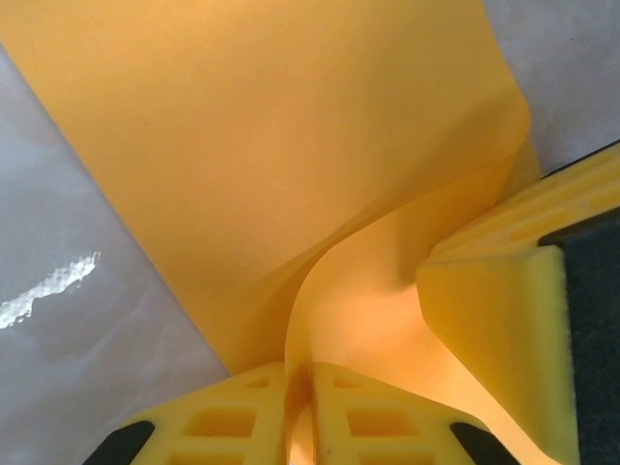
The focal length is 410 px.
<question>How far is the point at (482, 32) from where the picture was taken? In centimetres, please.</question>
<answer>The depth is 9.7 cm.</answer>
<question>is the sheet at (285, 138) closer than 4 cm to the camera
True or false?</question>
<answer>false</answer>
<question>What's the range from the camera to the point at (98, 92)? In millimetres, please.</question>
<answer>Approximately 72 mm.</answer>
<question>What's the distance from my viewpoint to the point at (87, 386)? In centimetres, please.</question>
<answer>The depth is 7.8 cm.</answer>
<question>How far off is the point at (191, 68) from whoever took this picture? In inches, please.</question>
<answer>The point at (191, 68) sits about 3.0 in away.</answer>
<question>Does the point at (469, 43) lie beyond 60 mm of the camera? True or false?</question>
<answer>true</answer>
